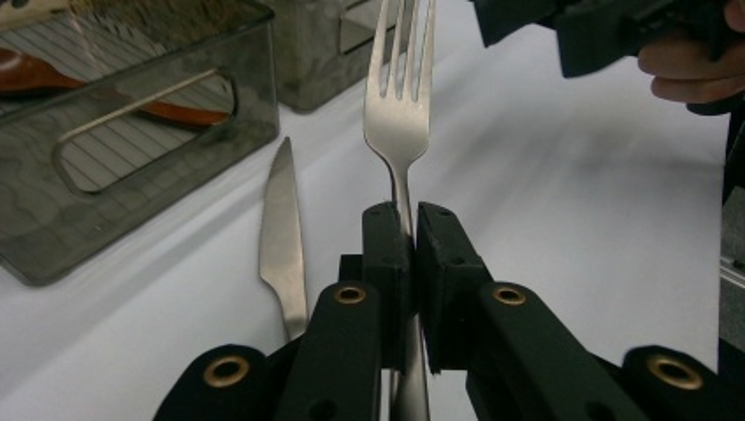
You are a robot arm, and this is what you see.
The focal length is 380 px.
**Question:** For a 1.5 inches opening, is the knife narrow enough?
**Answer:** yep

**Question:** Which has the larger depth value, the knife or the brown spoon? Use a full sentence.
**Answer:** In this photo, of the knife and the brown spoon, the more distant one is the brown spoon.

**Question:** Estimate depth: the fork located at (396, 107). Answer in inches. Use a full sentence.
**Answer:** The estimated depth of the fork located at (396, 107) from the camera is 5.1 inches.

